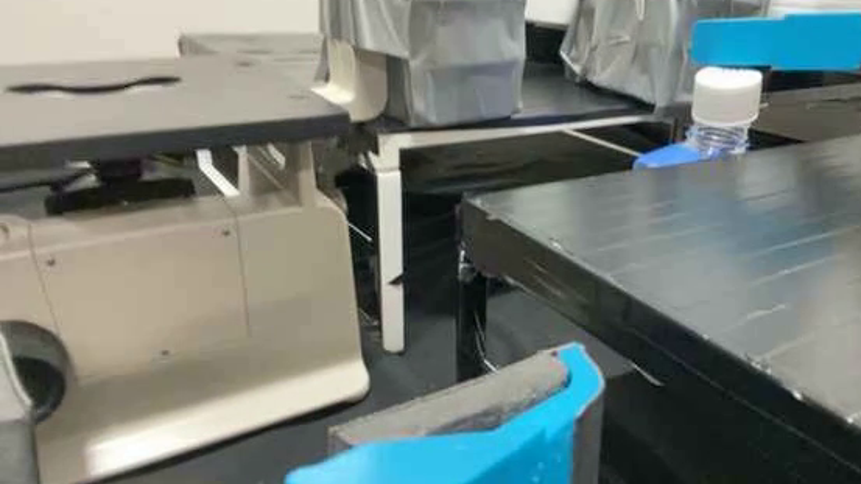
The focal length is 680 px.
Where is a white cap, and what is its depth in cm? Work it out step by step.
Position in the image: (727, 95)
Edge pixels: (692, 95), (759, 100)
Size in pixels = √((759 − 692)² + (100 − 95)²) = 67 px
Physical size ≈ 3.8 cm
Distance = focal length × physical size ÷ size in pixels = 680 × 3.8 ÷ 67 = 38.6 cm
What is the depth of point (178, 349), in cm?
36.6
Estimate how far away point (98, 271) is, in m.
0.334
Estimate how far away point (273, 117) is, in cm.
32.0
